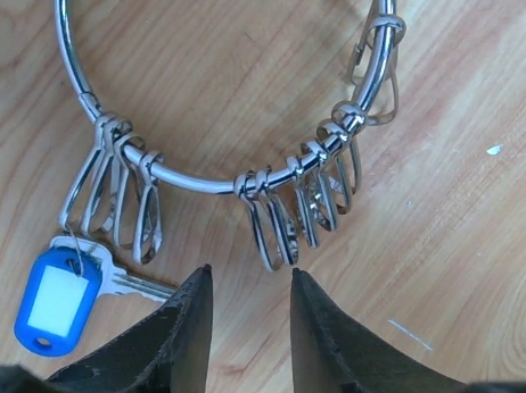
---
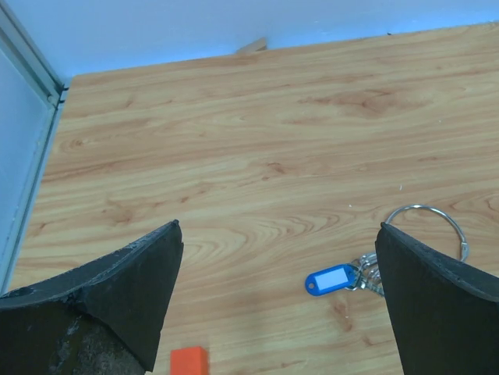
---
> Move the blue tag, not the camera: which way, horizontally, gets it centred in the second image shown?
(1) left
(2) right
(1)
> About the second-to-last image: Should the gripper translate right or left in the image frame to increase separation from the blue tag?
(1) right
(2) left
(1)
